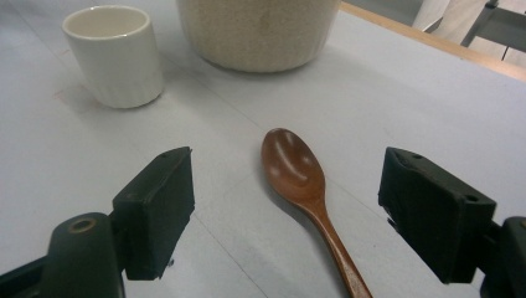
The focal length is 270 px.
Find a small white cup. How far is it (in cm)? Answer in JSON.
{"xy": [124, 41], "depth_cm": 19.8}
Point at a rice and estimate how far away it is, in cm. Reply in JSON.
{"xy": [254, 35], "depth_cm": 24.2}
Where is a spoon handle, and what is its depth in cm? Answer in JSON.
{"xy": [355, 283], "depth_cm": 15.0}
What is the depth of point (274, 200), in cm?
19.2
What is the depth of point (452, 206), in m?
0.07
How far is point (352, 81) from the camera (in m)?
0.30
